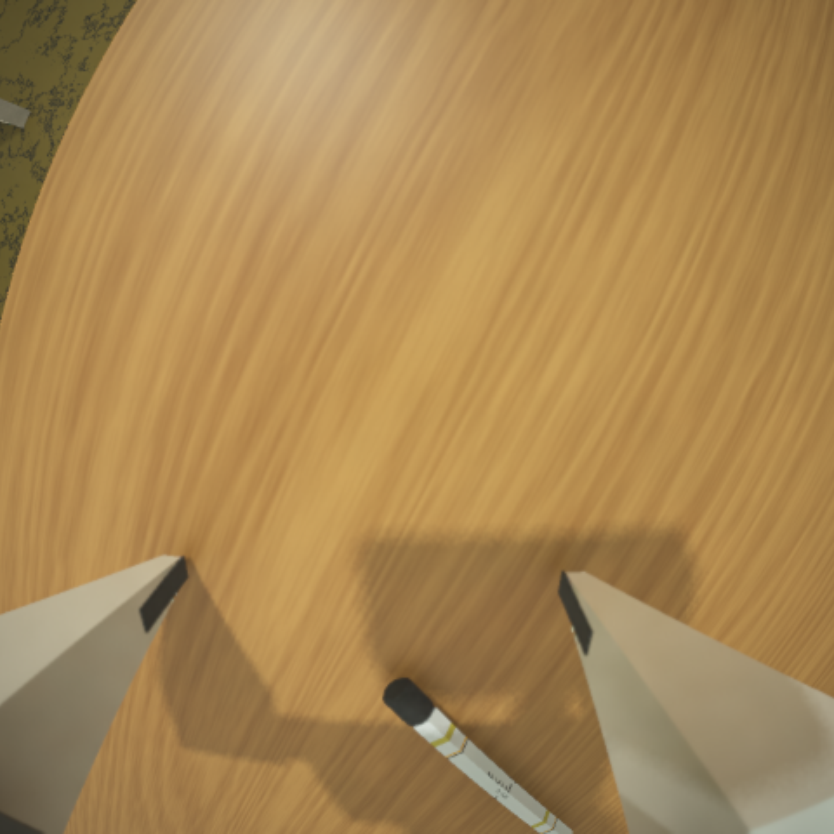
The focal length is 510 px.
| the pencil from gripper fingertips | 5.8 centimetres |
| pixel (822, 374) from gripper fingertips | 12.0 centimetres |
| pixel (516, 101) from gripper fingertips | 10.2 centimetres |
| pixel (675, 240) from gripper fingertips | 9.6 centimetres |
